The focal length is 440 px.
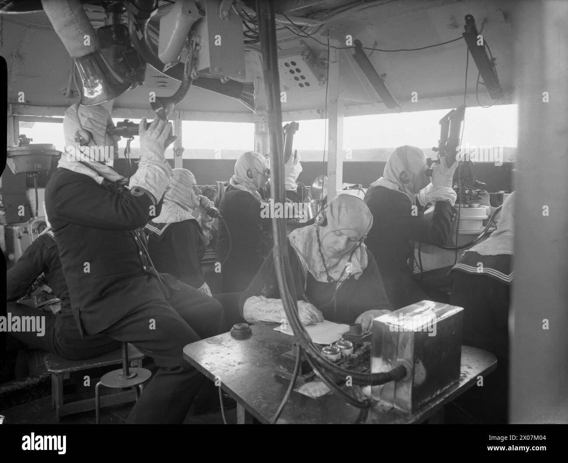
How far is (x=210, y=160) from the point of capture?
15.9ft

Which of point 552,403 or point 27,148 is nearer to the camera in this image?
point 552,403

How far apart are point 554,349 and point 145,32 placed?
1.67 m

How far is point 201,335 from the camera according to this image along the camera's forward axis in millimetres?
2230

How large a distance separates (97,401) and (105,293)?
476 millimetres

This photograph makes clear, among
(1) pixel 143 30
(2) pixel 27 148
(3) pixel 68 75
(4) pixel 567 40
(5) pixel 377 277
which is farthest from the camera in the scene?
(3) pixel 68 75

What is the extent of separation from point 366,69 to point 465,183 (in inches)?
45.5

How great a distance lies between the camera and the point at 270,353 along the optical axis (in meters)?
1.39

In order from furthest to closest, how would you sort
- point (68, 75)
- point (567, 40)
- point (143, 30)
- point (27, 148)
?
1. point (68, 75)
2. point (27, 148)
3. point (143, 30)
4. point (567, 40)

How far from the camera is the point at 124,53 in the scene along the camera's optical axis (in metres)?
1.57

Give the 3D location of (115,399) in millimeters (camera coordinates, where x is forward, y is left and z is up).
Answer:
(2348, 894, -894)

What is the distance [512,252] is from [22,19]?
3382 millimetres

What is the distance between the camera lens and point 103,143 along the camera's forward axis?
6.18 ft

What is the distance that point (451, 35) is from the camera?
284cm

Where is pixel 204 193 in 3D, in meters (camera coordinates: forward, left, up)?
(4.39, 0.79, 0.38)

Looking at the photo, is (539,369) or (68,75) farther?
(68,75)

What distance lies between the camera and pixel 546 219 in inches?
45.2

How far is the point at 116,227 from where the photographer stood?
1723 mm

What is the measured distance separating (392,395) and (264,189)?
3201mm

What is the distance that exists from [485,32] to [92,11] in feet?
7.38

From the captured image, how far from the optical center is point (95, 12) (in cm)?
237

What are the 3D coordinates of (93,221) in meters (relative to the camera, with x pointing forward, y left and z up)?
(1.69, 0.73, 0.04)

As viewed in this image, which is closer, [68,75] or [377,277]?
[377,277]
